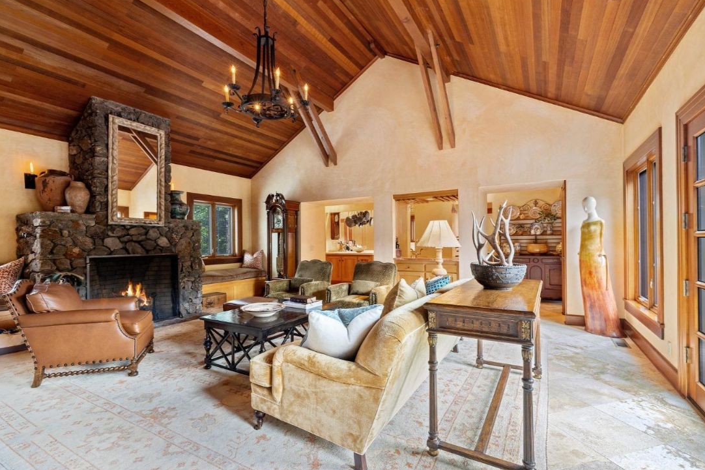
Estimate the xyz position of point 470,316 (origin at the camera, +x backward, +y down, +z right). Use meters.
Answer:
(-1.61, 0.40, 0.59)

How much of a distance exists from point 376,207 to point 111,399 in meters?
4.61

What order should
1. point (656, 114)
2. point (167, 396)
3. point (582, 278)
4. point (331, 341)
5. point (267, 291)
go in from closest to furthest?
point (331, 341) < point (167, 396) < point (656, 114) < point (582, 278) < point (267, 291)

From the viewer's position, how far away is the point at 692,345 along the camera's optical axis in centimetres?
225

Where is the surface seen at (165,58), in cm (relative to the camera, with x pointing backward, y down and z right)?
(-446, -232, -248)

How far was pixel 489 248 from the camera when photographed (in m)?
6.47

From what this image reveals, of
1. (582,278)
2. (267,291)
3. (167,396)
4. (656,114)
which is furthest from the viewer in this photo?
(267,291)

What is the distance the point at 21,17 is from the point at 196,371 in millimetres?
3914

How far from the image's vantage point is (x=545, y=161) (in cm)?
466

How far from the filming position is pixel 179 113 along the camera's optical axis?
5316mm

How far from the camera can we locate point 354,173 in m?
6.35

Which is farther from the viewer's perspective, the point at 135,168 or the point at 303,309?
the point at 135,168

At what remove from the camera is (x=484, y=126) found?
508cm

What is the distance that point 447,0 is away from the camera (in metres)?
3.23

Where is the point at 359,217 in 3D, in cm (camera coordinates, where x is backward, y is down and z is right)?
(-914, -48, 20)

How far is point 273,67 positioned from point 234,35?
1850 mm

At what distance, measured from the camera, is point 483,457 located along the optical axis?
1.65 metres

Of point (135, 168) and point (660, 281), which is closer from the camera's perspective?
point (660, 281)

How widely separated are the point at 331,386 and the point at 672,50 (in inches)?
139

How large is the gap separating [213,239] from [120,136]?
2.71 m

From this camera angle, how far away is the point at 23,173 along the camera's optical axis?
4.41 meters

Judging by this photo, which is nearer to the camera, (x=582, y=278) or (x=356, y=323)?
(x=356, y=323)

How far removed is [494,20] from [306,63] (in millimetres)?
3154
